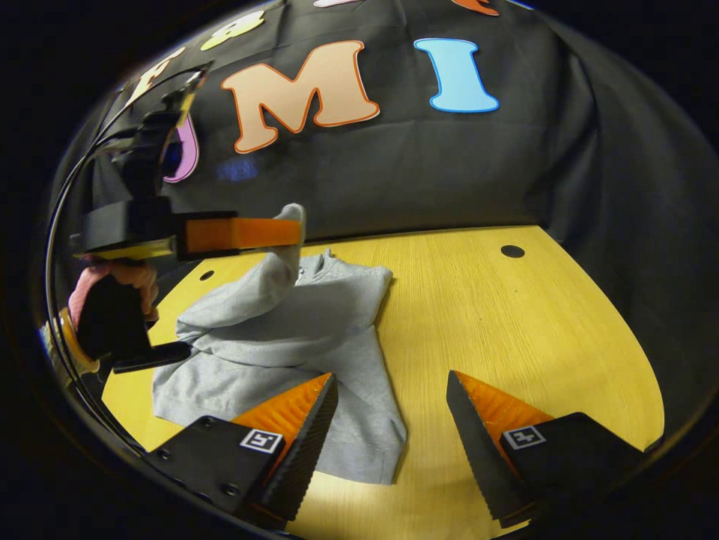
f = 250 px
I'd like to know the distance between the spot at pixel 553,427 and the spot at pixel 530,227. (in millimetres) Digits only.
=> 680
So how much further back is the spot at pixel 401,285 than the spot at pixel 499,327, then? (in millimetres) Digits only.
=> 138
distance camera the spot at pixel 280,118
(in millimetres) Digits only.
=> 480
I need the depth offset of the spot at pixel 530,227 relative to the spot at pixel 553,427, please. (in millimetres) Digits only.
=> 501
